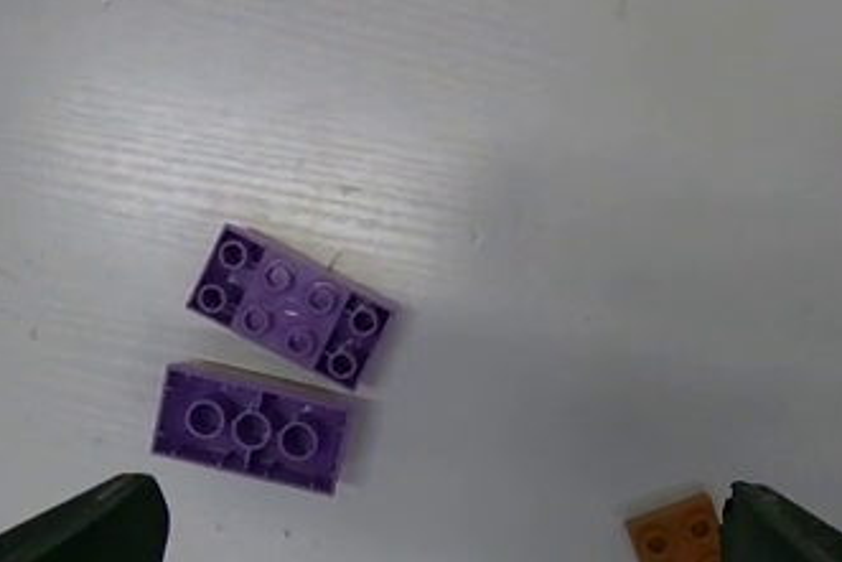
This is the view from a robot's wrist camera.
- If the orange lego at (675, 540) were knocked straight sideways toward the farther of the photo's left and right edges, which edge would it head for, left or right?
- left
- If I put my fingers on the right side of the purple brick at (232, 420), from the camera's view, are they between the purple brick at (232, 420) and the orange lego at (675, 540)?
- yes
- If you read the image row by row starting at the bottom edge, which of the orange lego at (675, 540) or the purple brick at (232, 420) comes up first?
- the orange lego
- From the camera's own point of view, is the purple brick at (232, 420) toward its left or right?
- left
